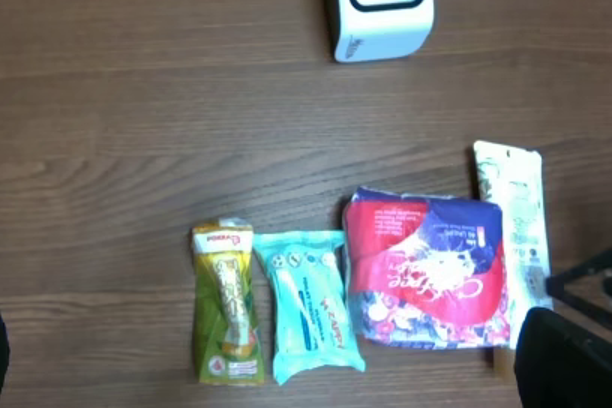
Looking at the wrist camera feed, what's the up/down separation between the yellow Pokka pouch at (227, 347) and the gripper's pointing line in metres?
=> 0.236 metres down
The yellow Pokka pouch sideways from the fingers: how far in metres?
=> 0.022 metres to the left
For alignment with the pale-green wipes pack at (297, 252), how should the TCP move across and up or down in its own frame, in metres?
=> 0.039 metres to the right / 0.190 metres down
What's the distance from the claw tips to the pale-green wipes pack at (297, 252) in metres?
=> 0.342 metres
